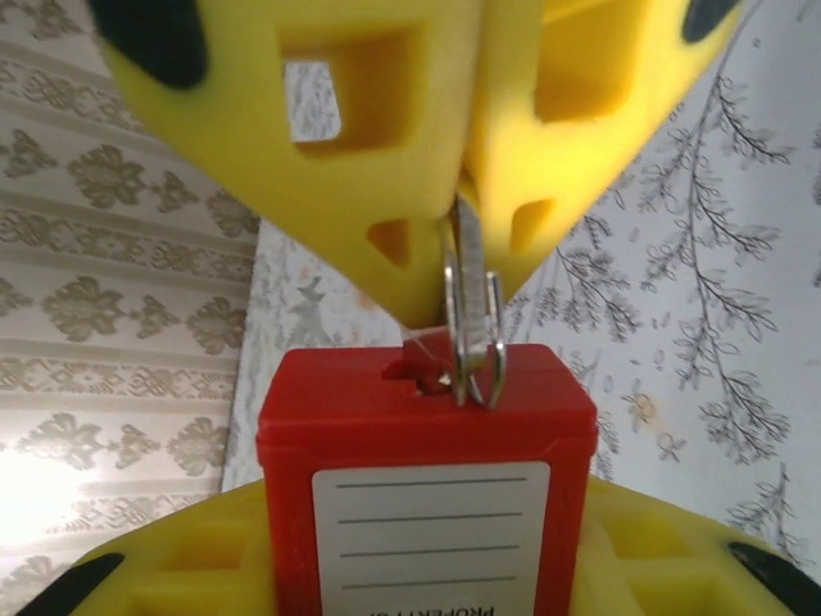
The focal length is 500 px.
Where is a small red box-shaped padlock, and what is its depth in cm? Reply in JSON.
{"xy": [417, 506], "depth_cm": 5.7}
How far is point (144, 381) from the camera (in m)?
0.547
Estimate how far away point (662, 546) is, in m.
0.070
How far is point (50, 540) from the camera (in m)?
0.500
